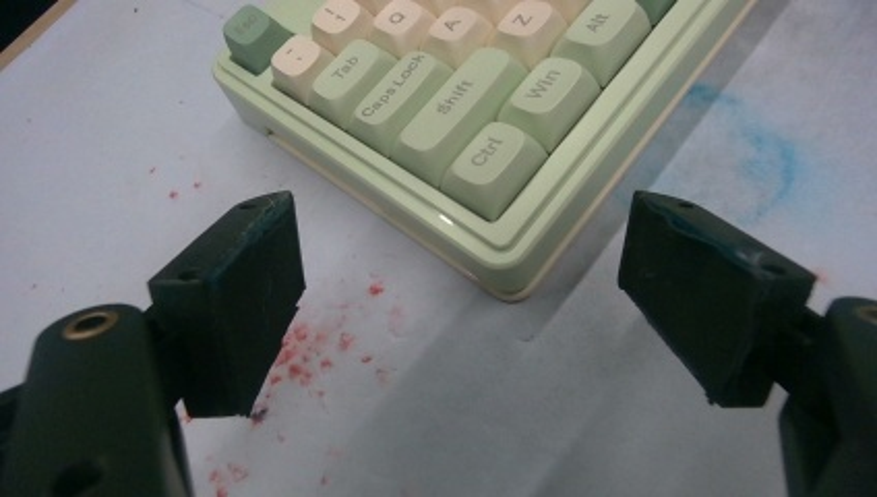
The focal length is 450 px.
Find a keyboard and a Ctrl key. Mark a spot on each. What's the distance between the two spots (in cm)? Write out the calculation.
Keyboard: pixel (472, 108), depth: about 11.6 cm
Ctrl key: pixel (489, 174), depth: about 10.6 cm
Offset in the image plane: about 1.9 cm
Depth offset = 11.6 - 10.6 = 1.0 cm
Straight-line distance = sqrt(offset in the image plane^2 + depth offset^2) = sqrt(1.9^2 + 1.0^2) = 2.1 cm
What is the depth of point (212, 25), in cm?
23.6
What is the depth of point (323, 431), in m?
0.123
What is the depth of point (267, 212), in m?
0.091
